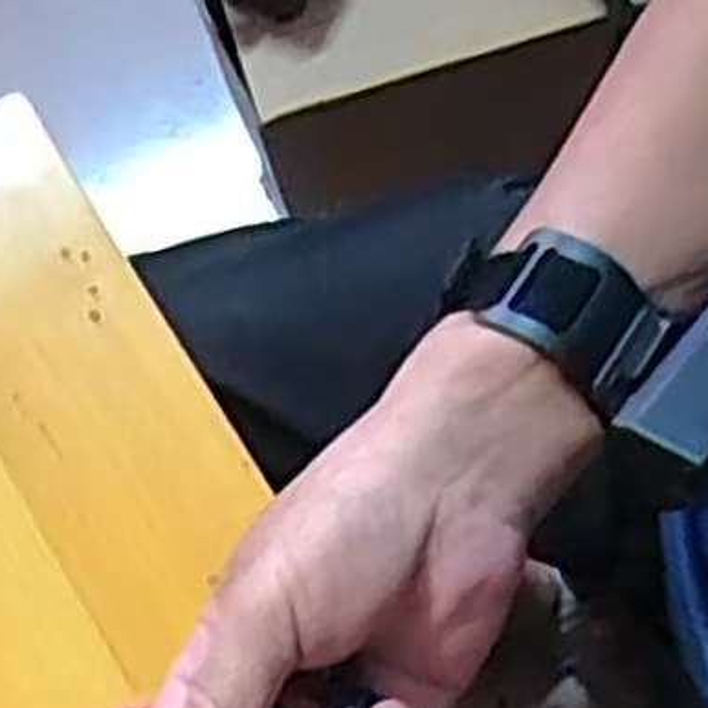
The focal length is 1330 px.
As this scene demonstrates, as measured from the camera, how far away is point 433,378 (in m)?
0.377

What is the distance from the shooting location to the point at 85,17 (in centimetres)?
106.8

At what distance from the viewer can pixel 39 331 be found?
491mm

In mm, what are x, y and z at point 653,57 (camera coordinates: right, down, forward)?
(92, -91, 403)

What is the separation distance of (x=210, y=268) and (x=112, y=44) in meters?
0.601

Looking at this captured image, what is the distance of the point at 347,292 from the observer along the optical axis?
0.516 metres

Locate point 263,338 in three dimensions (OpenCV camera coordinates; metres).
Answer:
(-0.033, -0.006, 0.500)

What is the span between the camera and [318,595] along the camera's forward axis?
13.77 inches

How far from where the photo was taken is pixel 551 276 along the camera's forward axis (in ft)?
1.255

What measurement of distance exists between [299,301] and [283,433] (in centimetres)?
5.4

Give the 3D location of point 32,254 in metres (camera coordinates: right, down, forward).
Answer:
(-0.119, -0.037, 0.503)

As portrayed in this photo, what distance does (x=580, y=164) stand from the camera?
40.3 centimetres

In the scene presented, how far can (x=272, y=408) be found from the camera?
0.491 m

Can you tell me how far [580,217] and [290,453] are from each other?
5.94 inches

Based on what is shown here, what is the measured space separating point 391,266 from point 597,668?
0.466m

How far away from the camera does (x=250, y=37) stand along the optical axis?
2.329 ft
